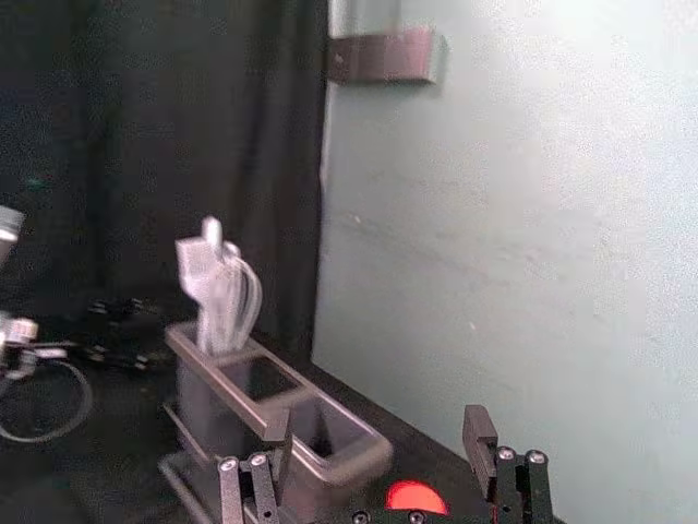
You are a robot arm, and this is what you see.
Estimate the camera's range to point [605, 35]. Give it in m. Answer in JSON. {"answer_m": 0.610}
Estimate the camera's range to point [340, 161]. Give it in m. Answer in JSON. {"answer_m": 0.997}
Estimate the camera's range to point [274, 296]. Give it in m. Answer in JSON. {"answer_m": 1.095}
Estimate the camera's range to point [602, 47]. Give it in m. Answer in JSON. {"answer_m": 0.614}
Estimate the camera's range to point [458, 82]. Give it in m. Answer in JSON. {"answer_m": 0.773}
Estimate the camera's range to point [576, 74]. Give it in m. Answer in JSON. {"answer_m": 0.642}
